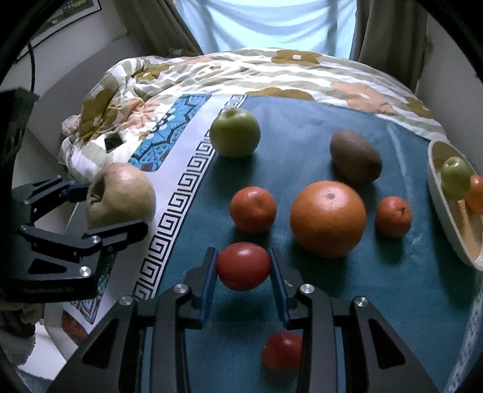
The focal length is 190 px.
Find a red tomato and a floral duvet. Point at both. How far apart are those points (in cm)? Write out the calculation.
Red tomato: at (243, 266), depth ≈ 10.0 cm
Floral duvet: at (211, 75), depth ≈ 71.0 cm
Gap in the image plane ≈ 66.9 cm
Depth gap = 71.0 − 10.0 = 61.0 cm
Distance = √(gap in the image plane² + depth gap²) = √(66.9² + 61.0²) = 90.5 cm
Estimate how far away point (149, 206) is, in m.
0.137
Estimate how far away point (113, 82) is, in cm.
56.6
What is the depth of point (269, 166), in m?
0.185
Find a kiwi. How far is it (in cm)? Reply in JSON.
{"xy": [356, 156], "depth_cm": 14.1}
